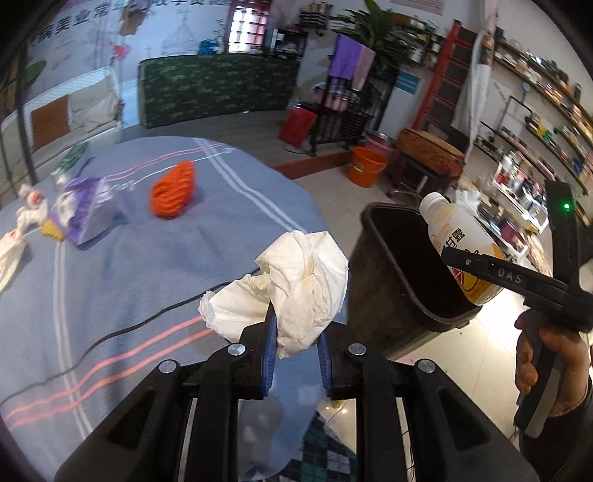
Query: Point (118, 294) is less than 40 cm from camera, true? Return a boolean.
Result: True
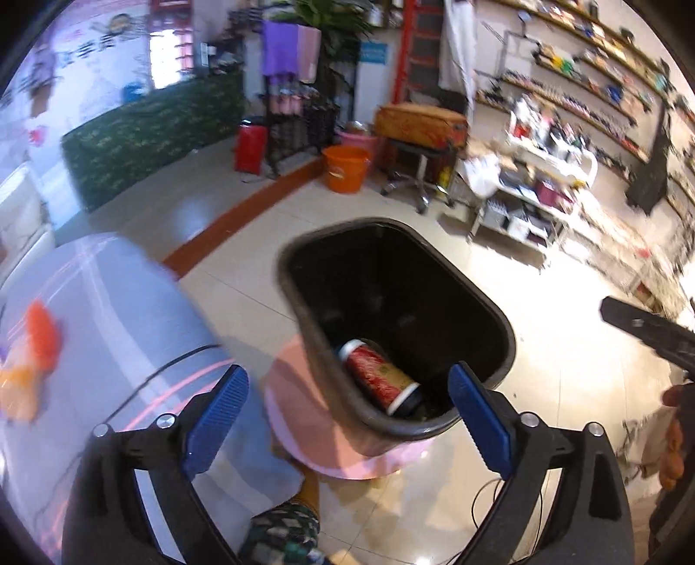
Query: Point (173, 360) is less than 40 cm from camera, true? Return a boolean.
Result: True
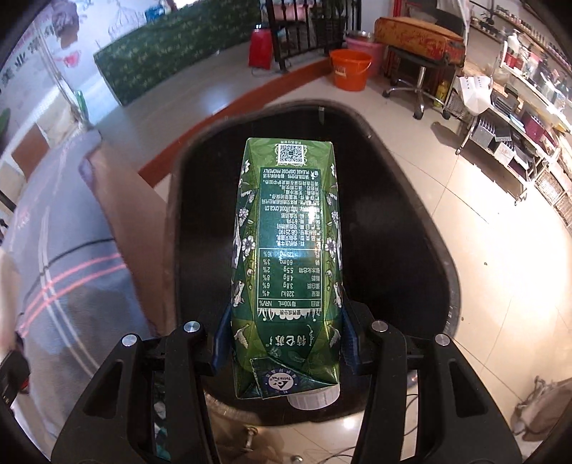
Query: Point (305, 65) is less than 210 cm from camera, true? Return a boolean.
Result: True
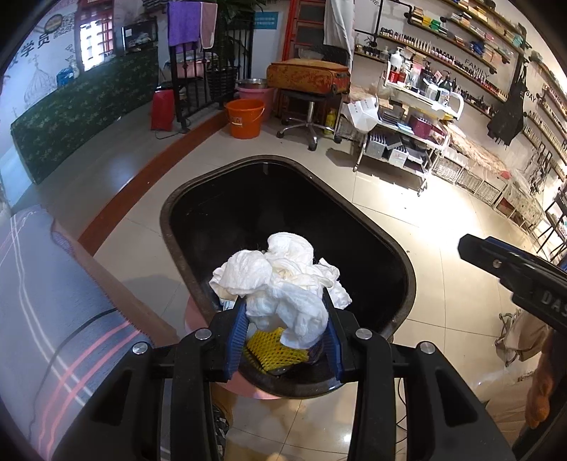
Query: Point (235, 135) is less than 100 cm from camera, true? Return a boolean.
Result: False
